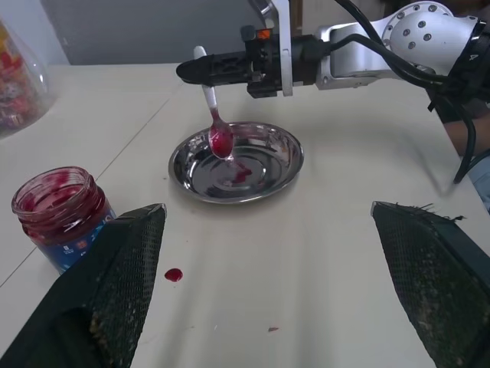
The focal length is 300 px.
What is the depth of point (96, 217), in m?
0.217
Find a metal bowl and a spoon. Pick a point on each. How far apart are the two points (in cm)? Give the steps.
Metal bowl: at (268, 156), depth ≈ 33.7 cm
Spoon: at (220, 138), depth ≈ 32.1 cm
Difference across the image ≈ 5.5 cm
Depth difference = 33.7 - 32.1 = 1.6 cm
Straight-line distance = √(difference across the image² + depth difference²) = √(5.5² + 1.6²) = 5.7 cm
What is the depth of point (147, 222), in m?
0.086
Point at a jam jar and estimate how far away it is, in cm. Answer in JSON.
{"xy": [62, 208], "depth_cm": 19.6}
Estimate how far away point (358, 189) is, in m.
0.293
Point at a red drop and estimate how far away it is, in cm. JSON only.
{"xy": [174, 275], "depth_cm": 24.0}
